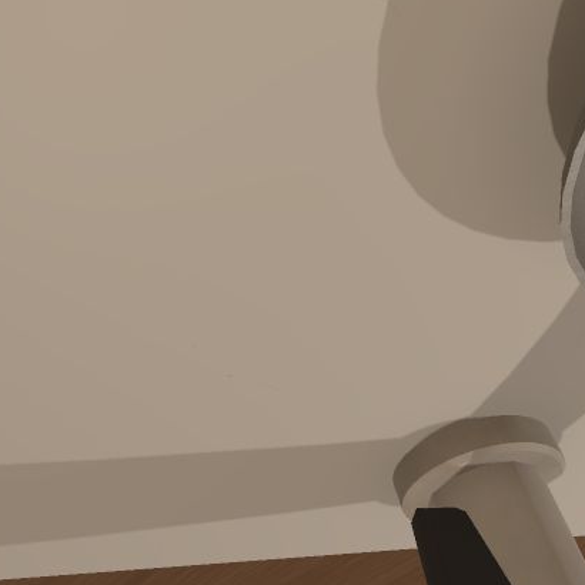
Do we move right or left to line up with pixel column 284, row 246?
right
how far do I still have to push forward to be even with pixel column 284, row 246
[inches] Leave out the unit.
6.2
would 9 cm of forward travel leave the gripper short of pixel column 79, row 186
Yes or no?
Yes
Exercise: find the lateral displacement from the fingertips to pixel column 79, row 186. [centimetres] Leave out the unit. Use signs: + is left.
3.3
